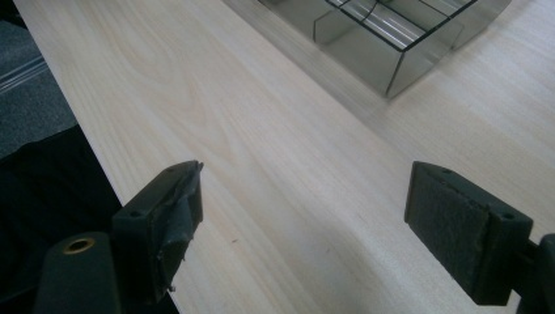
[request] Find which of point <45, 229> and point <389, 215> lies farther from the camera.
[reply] point <45, 229>
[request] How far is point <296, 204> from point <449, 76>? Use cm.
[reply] roughly 12.9 cm
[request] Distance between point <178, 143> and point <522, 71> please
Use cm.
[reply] roughly 21.8 cm
